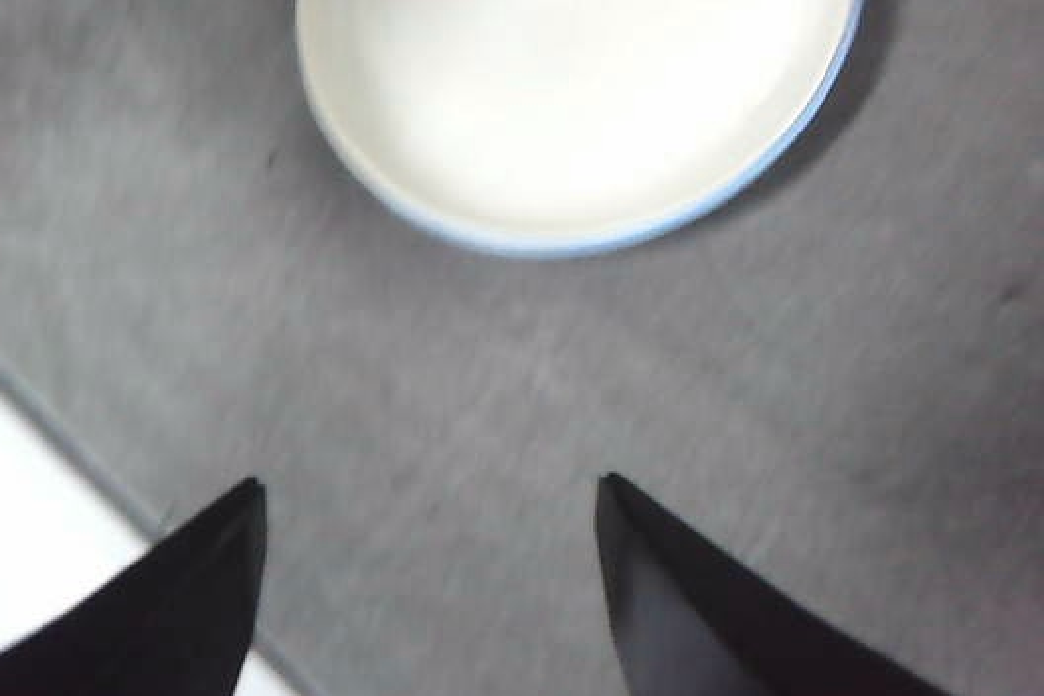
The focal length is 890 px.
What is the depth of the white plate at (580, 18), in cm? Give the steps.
Physical size ≈ 20.1 cm
Opposite edges: (297, 38), (853, 38)
Size in the image = 853 - 297 = 556 px
Distance = focal length * physical size / size in the image = 890 * 20.1 / 556 = 32.2 cm
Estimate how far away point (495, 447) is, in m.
0.32
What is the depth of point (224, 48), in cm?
40.8
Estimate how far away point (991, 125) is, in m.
0.29
